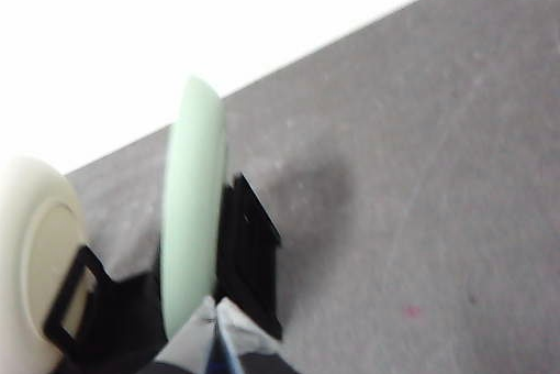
Check the distance from my fingertips to the pale green plate @ (189, 205).
Around 6.1 inches.
How distant is the cream-white plate @ (17, 276) from the gripper fingertips?
Around 10.7 inches.
